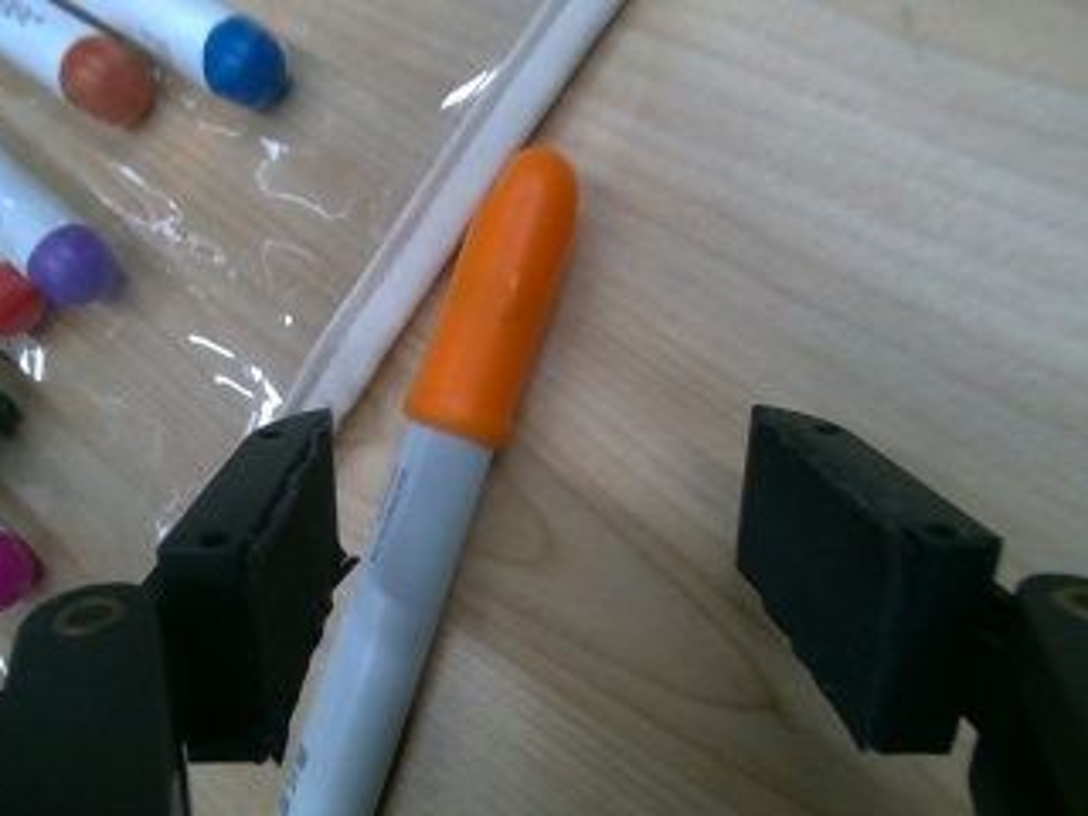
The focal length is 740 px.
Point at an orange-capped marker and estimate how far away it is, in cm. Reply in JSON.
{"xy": [467, 392], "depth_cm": 11.3}
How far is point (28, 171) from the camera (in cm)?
15.7
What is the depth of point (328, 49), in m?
0.142
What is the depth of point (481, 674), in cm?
12.3
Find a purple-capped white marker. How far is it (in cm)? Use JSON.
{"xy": [56, 249], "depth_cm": 14.1}
